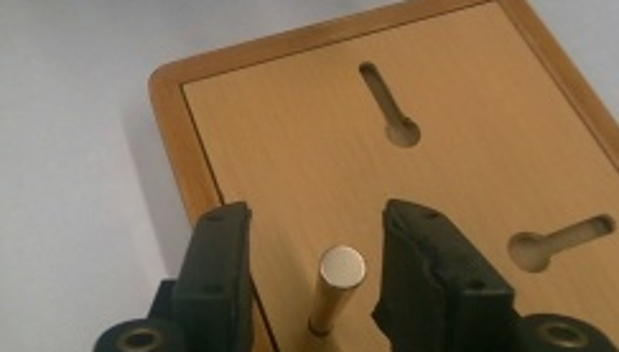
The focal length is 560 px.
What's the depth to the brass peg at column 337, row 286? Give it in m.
0.088 meters

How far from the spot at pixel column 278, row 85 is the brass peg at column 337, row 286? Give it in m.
0.094 meters

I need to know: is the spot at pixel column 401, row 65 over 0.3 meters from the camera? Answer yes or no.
no

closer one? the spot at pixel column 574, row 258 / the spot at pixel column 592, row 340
the spot at pixel column 592, row 340

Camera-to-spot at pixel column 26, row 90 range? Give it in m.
0.171 meters

